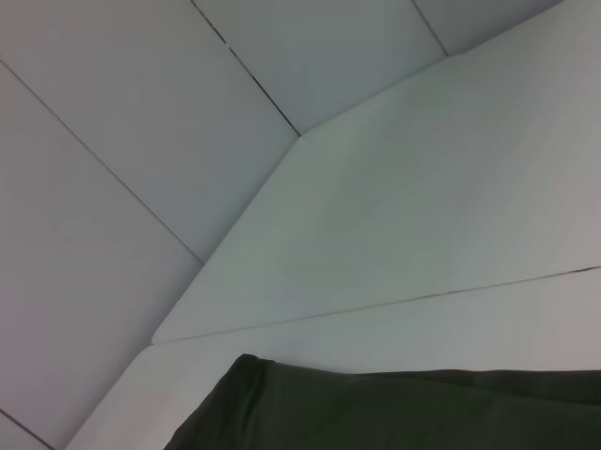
Operator: Order the spot at pixel (203,35) and the shirt seen at (394,412) by distance to the camera: which is closest?
Robot: The shirt seen at (394,412)
Operator: What is the direct line distance between the shirt seen at (394,412) and the spot at pixel (137,27) (centimeters)?
Robot: 87.3 centimetres
Operator: At what distance from the camera does the spot at pixel (580,274) appear (centimeters)?
Robot: 40.9 centimetres
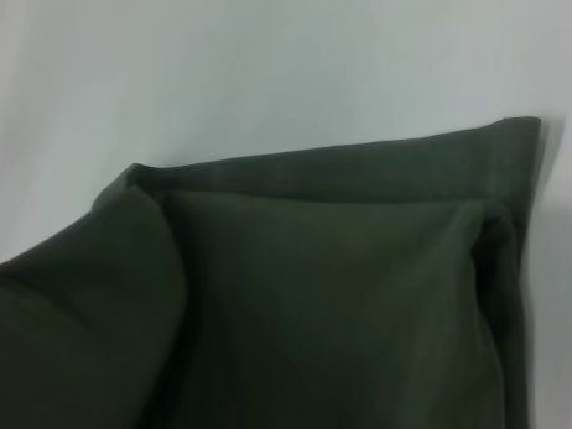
Operator: Order the spot at pixel (268,59) and the spot at pixel (150,67) by distance to the camera: which is closest?
Robot: The spot at pixel (268,59)
Operator: What is the direct line distance between the spot at pixel (268,59) and the spot at pixel (327,305) (centimeters)?
Robot: 15.4 centimetres
Operator: At what distance from the camera does the spot at pixel (73,55) appear (centimeters)?
Robot: 57.2 centimetres
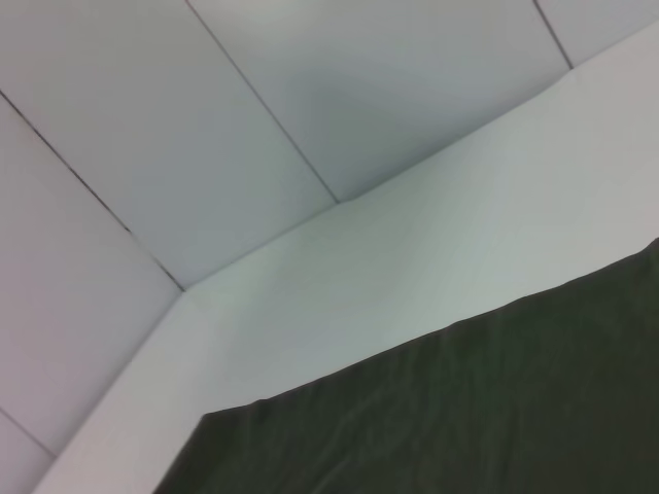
Operator: Order the spot at pixel (228,465) and the shirt seen at (463,413) by distance to the camera: which is closest?
Robot: The shirt seen at (463,413)
Operator: What is the direct line distance between the spot at pixel (91,419) and the shirt seen at (463,413) (centimeters)?
Robot: 69.5 centimetres
Operator: At what distance from the camera does the spot at pixel (176,33) appear (centimeters)?
Robot: 89.0 centimetres
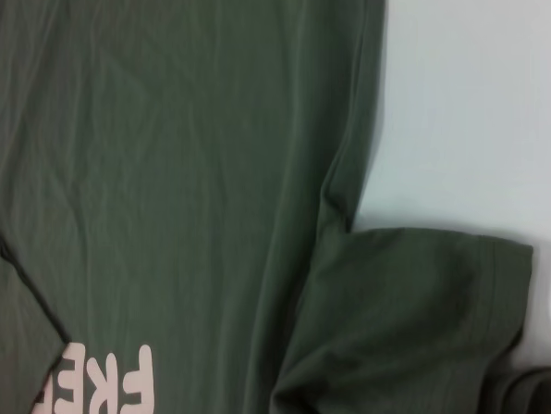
Operator: Order the shirt seen at (169,176) and the spot at pixel (521,390) by distance to the camera: which is closest?
Robot: The spot at pixel (521,390)
Operator: What is the direct line distance between the spot at pixel (162,320) and the shirt seen at (169,176) (centimeters)?
Robot: 9.0 centimetres
Operator: At what distance from the camera does the spot at pixel (410,365) appear (centimeters)?
Robot: 22.5 centimetres
